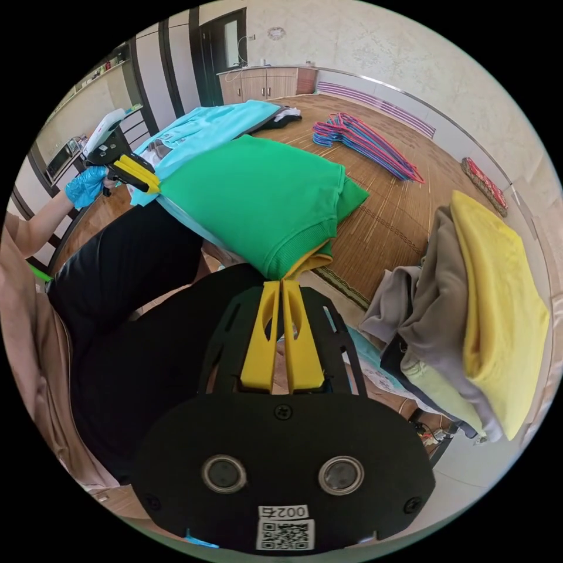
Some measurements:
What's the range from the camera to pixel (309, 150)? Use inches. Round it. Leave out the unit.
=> 14
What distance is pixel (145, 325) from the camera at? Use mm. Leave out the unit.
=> 166
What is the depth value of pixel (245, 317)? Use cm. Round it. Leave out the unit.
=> 9
